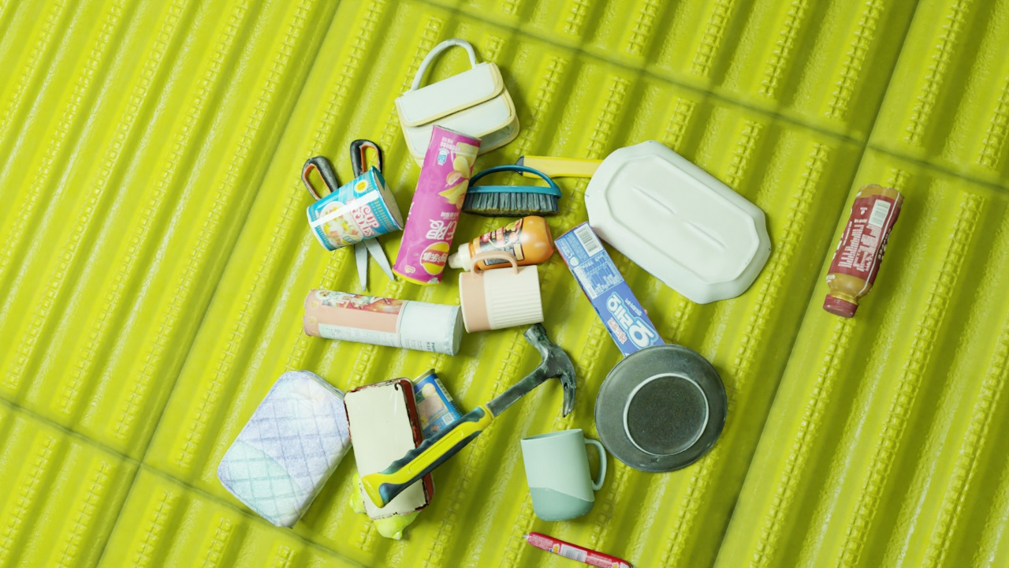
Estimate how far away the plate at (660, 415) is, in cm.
94.6
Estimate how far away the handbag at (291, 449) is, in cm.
100.2
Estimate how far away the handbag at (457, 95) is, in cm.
104.8
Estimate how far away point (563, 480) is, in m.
0.92
